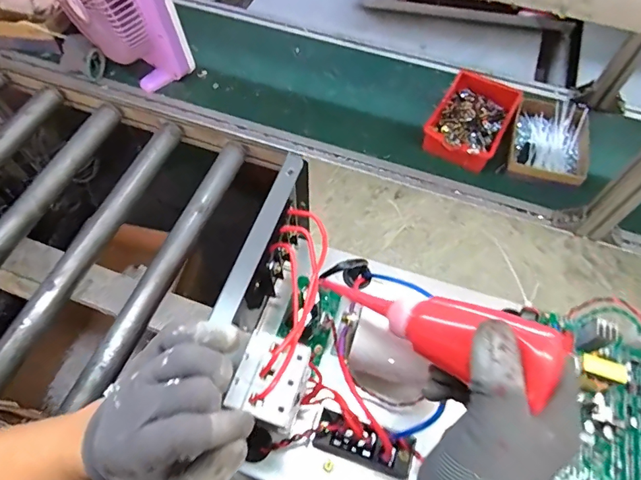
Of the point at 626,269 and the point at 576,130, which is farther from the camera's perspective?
the point at 576,130

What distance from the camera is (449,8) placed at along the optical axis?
1.059 m

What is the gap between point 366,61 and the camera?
3.228ft

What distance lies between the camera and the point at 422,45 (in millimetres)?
1049

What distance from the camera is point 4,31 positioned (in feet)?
3.218

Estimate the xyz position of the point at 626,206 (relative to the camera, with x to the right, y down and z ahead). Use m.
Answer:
(0.474, -0.052, 0.676)

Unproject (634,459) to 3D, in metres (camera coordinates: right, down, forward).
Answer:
(0.254, 0.178, 0.354)

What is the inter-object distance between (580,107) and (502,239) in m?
0.342

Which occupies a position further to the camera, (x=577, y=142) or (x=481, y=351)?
(x=577, y=142)

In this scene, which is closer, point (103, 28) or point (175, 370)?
point (175, 370)

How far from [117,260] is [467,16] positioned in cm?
109.0

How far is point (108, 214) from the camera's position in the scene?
803 millimetres

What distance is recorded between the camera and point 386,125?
0.899 metres

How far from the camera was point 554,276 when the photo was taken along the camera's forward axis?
0.725 meters

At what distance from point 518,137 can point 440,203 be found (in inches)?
9.12

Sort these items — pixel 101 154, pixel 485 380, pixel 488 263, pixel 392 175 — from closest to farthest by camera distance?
1. pixel 485 380
2. pixel 488 263
3. pixel 392 175
4. pixel 101 154

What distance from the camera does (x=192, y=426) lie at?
0.763 feet

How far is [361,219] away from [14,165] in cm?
108.2

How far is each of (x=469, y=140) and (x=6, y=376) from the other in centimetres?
89.2

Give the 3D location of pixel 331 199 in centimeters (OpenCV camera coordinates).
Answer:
(2.0, -7.4, 79.7)

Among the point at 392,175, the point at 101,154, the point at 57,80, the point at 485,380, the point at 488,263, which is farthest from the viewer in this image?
the point at 101,154

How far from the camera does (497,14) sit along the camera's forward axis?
3.421ft

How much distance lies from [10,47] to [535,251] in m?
1.188
